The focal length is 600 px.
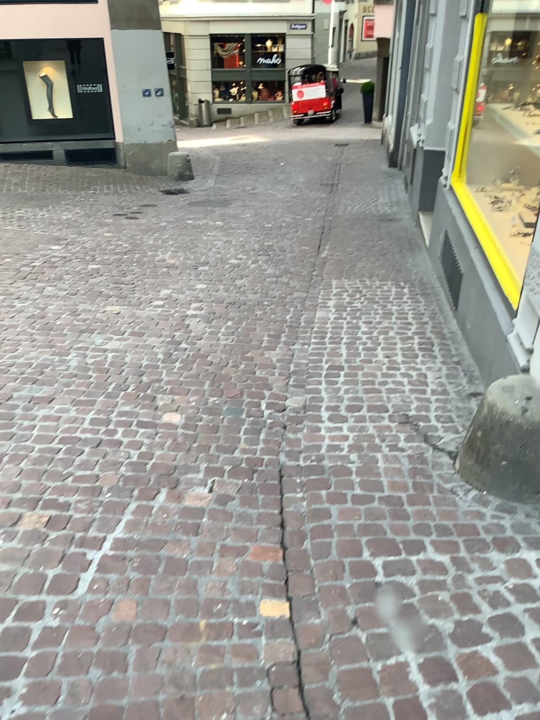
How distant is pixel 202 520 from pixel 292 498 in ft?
1.27

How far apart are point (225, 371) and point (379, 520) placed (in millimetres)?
1571

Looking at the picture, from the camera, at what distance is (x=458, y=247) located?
14.8 feet

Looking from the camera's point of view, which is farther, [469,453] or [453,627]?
[469,453]

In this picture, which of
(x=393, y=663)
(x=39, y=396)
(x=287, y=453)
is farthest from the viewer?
(x=39, y=396)

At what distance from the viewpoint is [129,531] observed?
224cm

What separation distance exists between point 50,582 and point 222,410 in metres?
1.35

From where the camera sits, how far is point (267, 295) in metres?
4.93

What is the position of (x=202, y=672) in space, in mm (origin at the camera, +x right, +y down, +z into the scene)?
(-187, 900, 1686)

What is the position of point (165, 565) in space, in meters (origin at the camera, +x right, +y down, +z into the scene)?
(-0.36, 0.74, 2.08)

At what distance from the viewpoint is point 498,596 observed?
6.31ft

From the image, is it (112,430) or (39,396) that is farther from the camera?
(39,396)

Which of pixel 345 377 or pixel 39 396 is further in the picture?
pixel 345 377

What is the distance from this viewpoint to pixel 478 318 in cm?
354

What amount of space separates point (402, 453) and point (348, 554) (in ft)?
2.44

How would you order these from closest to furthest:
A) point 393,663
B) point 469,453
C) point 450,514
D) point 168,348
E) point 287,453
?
point 393,663, point 450,514, point 469,453, point 287,453, point 168,348

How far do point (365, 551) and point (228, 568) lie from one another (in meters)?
0.50

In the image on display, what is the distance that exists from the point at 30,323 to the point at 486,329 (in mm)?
3048

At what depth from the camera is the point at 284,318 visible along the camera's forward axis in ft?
14.7

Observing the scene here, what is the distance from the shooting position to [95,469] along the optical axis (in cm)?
261

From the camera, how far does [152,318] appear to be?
4.43m

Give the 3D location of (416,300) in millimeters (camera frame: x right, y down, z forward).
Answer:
(1166, -405, 4742)

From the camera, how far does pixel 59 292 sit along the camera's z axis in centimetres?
489
